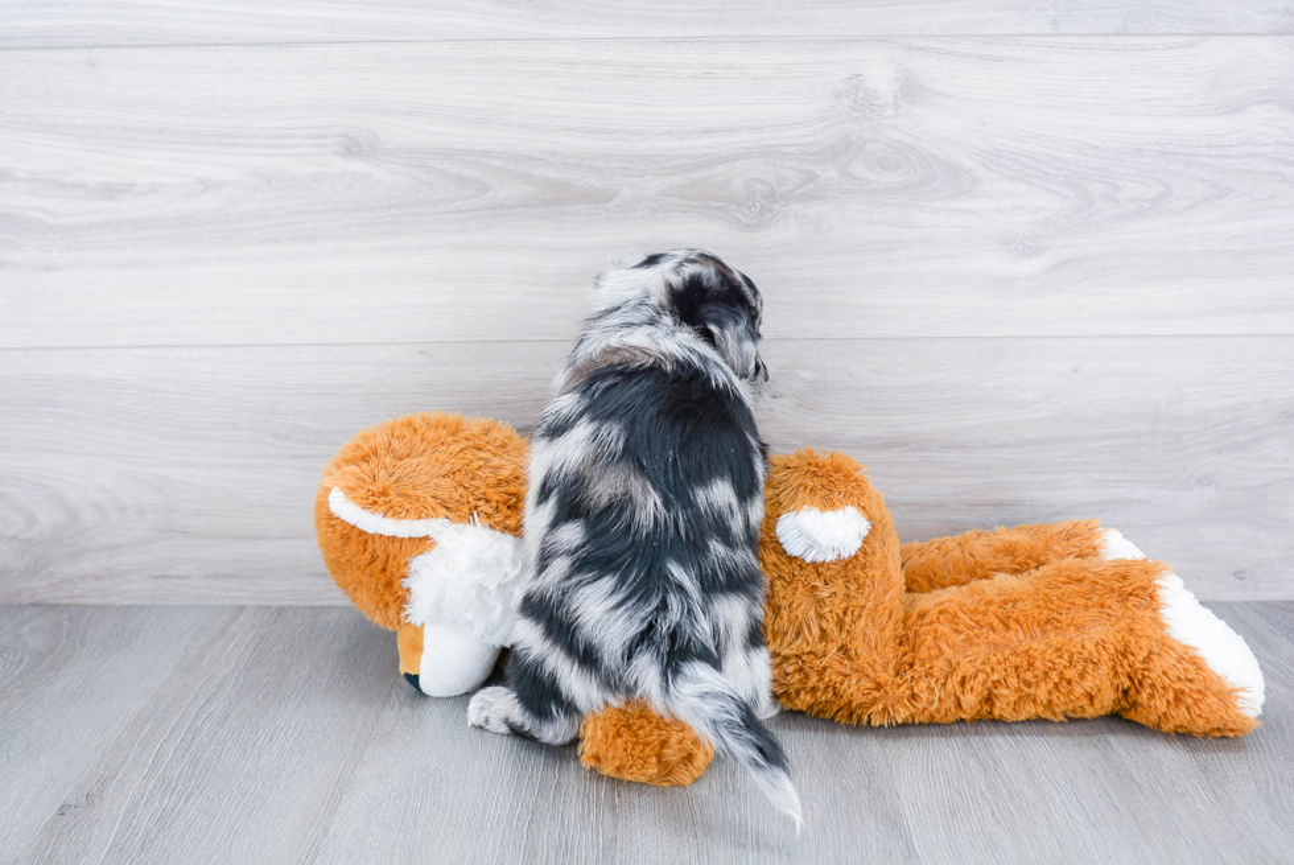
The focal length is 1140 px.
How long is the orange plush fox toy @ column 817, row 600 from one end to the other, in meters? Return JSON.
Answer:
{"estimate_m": 0.714}
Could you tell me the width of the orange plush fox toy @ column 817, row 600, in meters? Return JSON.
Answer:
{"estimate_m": 0.261}
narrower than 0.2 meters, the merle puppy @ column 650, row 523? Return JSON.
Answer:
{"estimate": true}
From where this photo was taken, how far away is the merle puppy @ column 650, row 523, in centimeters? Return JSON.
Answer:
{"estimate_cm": 75.8}
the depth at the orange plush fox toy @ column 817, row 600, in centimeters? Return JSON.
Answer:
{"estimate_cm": 84.9}
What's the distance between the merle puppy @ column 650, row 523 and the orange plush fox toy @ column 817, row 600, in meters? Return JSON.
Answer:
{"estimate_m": 0.168}
